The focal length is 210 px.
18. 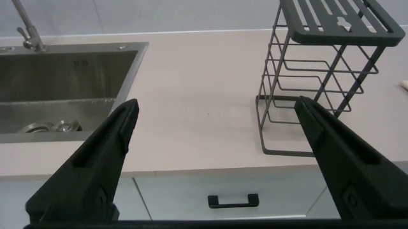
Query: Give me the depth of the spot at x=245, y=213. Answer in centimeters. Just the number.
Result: 48
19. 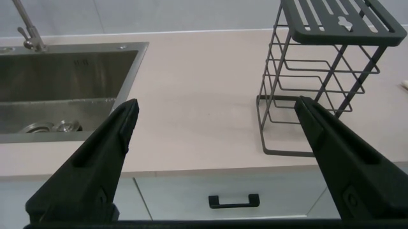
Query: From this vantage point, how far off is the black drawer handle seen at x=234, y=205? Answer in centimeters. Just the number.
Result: 43
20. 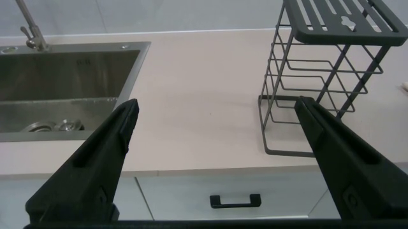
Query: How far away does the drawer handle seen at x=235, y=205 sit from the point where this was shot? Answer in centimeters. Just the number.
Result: 43
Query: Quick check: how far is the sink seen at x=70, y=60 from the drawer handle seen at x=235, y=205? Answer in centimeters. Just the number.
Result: 66
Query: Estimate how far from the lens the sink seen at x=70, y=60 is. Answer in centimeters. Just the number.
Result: 67
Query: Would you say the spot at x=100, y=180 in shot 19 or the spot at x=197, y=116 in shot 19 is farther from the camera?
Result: spot at x=197, y=116 in shot 19
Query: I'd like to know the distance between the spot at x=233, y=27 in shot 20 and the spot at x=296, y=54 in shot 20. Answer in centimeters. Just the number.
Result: 27
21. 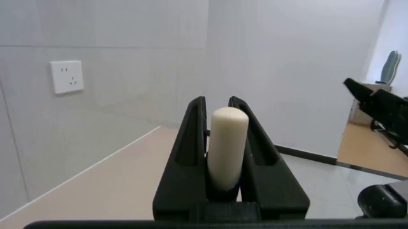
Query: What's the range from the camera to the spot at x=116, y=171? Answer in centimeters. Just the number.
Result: 67
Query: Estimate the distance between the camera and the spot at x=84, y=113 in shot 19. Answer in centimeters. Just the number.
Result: 69
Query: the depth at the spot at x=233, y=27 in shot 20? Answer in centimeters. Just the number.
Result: 74
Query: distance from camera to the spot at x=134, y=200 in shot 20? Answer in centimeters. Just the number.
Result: 41
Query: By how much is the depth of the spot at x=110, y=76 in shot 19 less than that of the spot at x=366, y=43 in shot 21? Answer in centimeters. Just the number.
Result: 65
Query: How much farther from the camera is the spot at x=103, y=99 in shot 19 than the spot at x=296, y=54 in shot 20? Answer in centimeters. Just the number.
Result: 16
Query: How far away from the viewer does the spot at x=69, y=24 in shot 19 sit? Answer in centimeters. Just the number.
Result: 73
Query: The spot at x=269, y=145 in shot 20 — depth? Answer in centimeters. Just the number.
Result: 35
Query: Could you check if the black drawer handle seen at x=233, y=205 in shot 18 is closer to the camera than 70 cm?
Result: Yep.
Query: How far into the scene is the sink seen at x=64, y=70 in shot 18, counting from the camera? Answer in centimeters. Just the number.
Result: 68
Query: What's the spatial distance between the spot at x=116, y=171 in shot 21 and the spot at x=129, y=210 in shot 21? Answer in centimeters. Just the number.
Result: 18
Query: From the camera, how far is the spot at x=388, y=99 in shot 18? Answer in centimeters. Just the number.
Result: 43
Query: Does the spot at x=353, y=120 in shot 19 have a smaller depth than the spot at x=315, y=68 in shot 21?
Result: Yep.
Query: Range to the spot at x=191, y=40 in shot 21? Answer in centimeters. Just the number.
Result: 121
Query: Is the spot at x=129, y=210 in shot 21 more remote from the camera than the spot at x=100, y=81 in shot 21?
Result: Nope.
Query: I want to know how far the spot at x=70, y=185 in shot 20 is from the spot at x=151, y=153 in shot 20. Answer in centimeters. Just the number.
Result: 28
